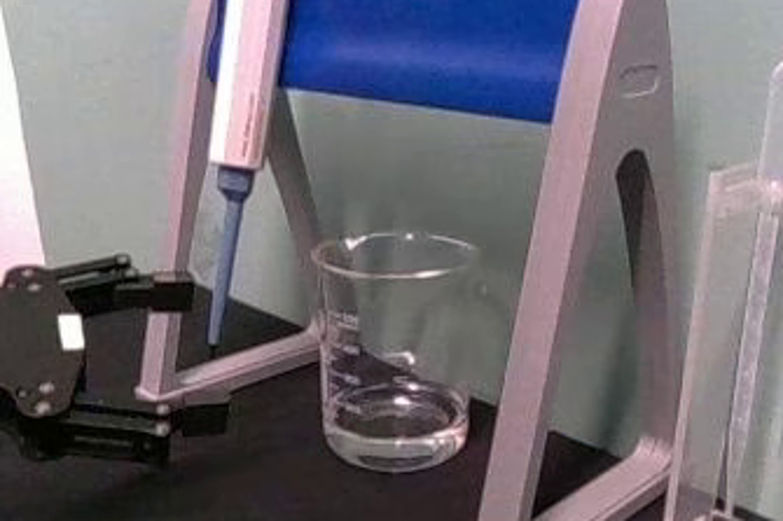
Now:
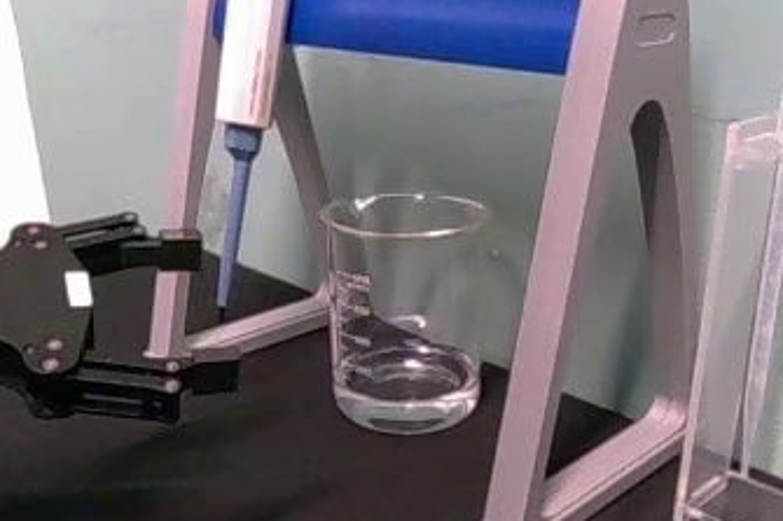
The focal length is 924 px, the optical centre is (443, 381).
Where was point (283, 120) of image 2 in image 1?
[276, 159]
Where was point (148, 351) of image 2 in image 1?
[139, 388]
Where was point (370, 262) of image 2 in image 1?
[360, 301]
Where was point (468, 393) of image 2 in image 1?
[457, 430]
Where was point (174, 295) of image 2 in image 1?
[165, 335]
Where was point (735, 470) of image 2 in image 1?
[719, 510]
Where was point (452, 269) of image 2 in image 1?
[441, 307]
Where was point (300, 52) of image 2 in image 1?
[292, 95]
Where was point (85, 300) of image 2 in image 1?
[77, 342]
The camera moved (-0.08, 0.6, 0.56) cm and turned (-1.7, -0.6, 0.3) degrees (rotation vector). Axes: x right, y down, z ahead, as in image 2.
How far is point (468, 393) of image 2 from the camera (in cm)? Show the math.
In image 1: (457, 430)
Lens distortion: small
Corrected for the turn = (457, 430) rotated by (1.7, 0.6, -0.3) degrees = (467, 402)
Shift in y = 402 - 393 = 9 px, too small to triangulate
Depth by eye ~ 52.8 cm
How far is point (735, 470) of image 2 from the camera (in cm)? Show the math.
In image 1: (719, 510)
Lens distortion: small
Corrected for the turn = (719, 510) rotated by (1.7, 0.6, -0.3) degrees = (729, 481)
Shift in y = 481 - 470 = 11 px
Pixels from centre = 481 - 381 = 100 px
Depth = (focal length * move down - pixels from centre * move ahead) / shift = (924 * 0.6 - 100 * 0.56) / 11 = (554.4 - 56) / 11 = 498.4 / 11 = 45.3 cm
